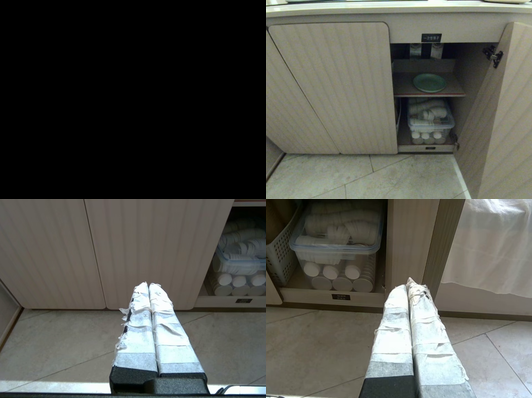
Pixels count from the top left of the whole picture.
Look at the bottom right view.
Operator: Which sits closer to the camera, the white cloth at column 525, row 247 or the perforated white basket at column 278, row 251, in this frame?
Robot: white cloth
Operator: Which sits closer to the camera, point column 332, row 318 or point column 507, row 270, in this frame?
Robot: point column 507, row 270
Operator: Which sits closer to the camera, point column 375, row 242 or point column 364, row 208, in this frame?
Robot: point column 375, row 242
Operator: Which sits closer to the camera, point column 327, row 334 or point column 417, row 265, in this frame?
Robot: point column 417, row 265
